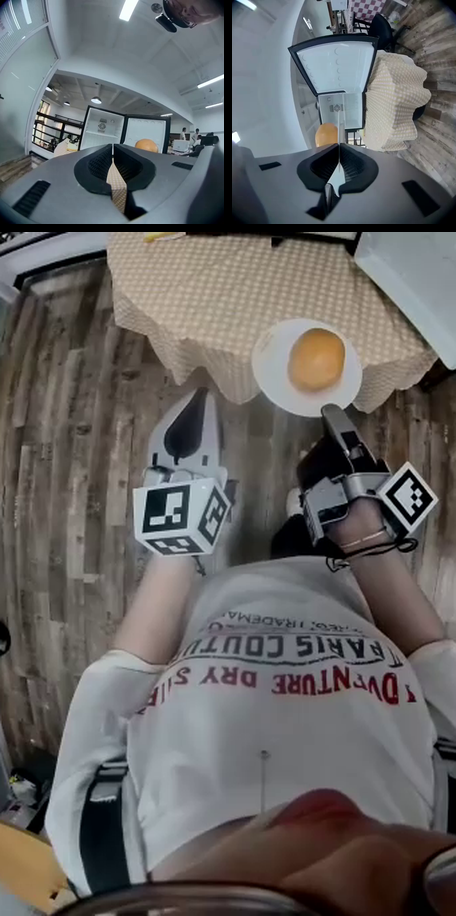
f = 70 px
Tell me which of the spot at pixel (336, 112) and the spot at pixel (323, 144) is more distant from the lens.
the spot at pixel (336, 112)
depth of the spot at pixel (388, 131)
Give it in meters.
0.324m
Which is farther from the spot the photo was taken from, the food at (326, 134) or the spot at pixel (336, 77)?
the spot at pixel (336, 77)
